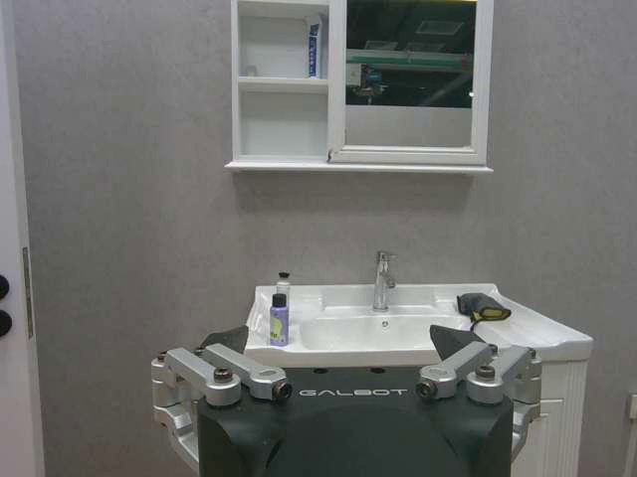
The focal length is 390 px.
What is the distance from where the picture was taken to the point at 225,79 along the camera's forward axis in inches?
47.05

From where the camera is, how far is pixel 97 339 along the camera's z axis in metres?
1.26

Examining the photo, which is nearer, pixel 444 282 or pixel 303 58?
pixel 303 58

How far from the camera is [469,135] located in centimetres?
119.1

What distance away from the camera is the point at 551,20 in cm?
125.3

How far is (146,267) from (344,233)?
0.65m

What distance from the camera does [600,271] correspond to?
4.517 ft

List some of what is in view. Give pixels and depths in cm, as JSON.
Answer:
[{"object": "small purple bottle", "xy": [279, 319], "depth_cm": 92.3}]

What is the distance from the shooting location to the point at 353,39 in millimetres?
1122

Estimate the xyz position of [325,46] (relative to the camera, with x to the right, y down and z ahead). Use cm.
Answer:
(1.9, -58.9, 116.4)

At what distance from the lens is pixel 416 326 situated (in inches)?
47.32

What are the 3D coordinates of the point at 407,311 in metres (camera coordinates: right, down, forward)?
(0.282, 0.220, 1.257)

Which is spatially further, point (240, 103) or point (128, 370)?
point (128, 370)

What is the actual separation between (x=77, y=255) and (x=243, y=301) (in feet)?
1.77

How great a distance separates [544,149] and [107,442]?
1773 mm

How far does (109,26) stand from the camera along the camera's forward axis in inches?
45.43

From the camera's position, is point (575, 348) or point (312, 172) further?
point (312, 172)

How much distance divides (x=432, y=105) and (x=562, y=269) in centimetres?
74.7
